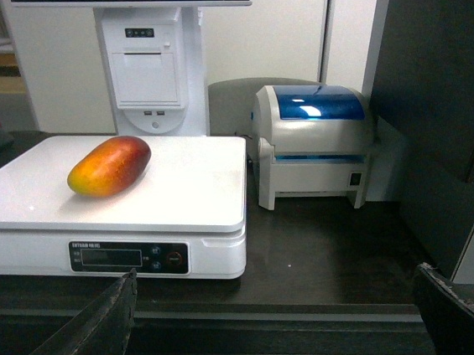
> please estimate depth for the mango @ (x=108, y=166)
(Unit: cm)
About 38.5 cm.
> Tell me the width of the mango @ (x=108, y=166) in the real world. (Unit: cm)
About 6.0 cm.
